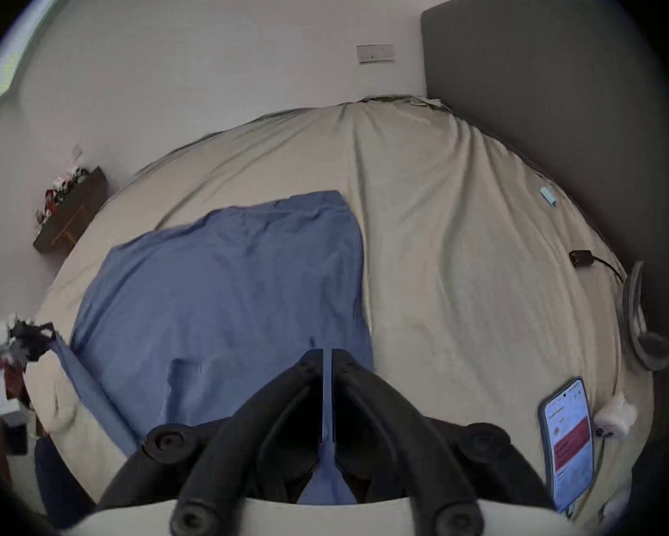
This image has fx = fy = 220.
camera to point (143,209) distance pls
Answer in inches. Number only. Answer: 20.7
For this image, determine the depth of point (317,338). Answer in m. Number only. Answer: 0.215
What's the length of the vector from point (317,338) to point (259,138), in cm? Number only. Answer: 76.3
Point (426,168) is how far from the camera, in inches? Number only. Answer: 15.4
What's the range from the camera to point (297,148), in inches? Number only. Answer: 21.4
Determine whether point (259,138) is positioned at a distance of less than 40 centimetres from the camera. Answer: No.
